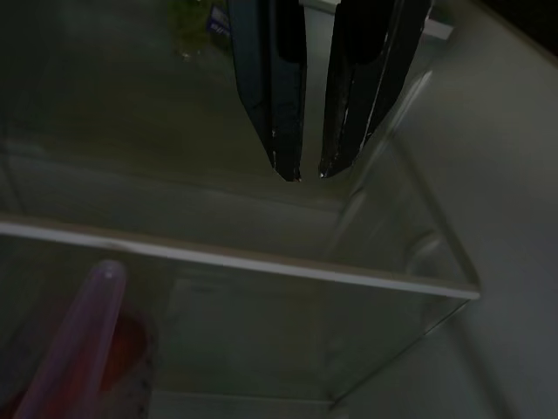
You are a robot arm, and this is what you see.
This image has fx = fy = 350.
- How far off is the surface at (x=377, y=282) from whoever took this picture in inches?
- 8.1 in
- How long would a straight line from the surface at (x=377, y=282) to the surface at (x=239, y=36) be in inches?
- 6.8 in
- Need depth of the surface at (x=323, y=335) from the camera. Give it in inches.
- 18.2 in
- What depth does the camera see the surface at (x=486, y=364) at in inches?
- 8.9 in
